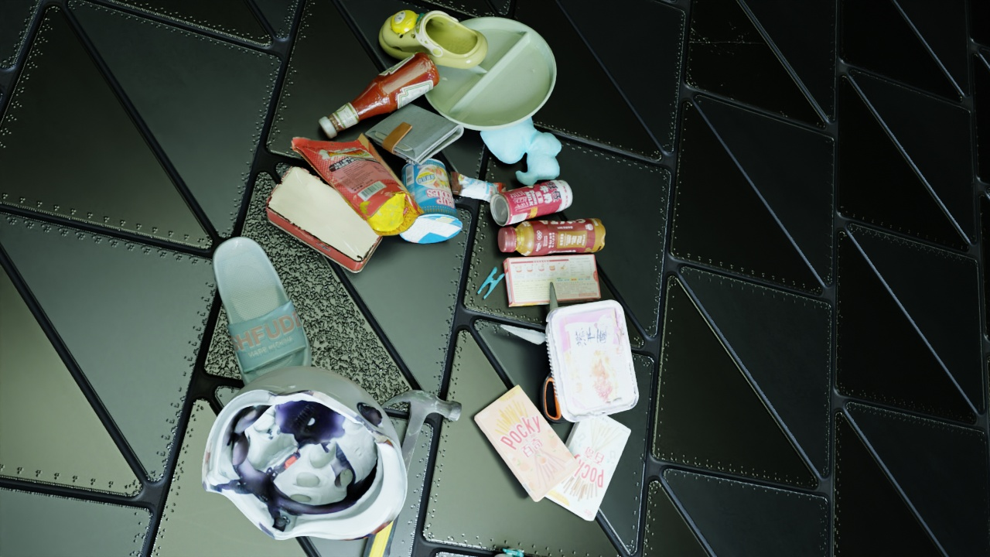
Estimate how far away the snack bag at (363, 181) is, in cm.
106.2
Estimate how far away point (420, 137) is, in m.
1.106
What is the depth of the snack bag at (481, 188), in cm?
116.8
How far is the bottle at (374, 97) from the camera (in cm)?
114.0
